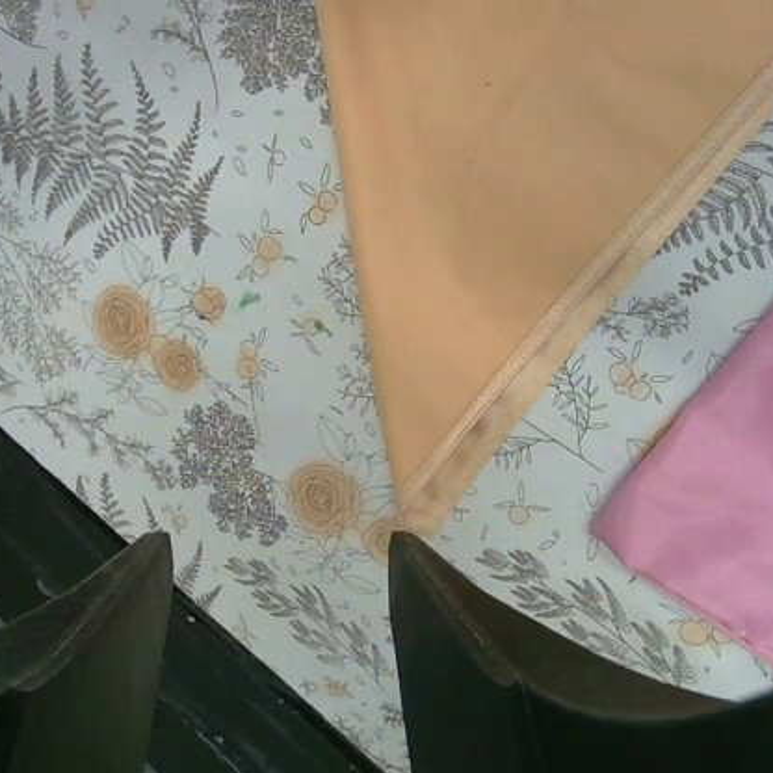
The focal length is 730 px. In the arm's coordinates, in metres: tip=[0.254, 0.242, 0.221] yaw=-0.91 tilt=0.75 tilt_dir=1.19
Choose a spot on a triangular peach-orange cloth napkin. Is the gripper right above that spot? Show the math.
Triangular peach-orange cloth napkin: at (530, 140)
Spot straight below the gripper: (476, 396)
Offset right in the image ≈ 0.016 m
Offset up in the image ≈ 0.107 m
Image right, in the arm's axes = (cos(yaw), sin(yaw)) = (cos(-0.91), sin(-0.91)) = (0.614, -0.790)
Image up, in the arm's axes = (-sin(yaw), cos(yaw)) = (0.790, 0.614)
Move = offset right * image right + offset up * image up = 0.016 * (0.614, -0.790) + 0.107 * (0.790, 0.614) = (0.094, 0.053) m
New position = tip + move = (0.254, 0.242) + (0.094, 0.053) = (0.348, 0.295) m
Distance to move = sqrt(0.094^2 + 0.053^2) = 0.108 m
Lined up (within 0.02 m)? 0.108 >= 0.02, so no
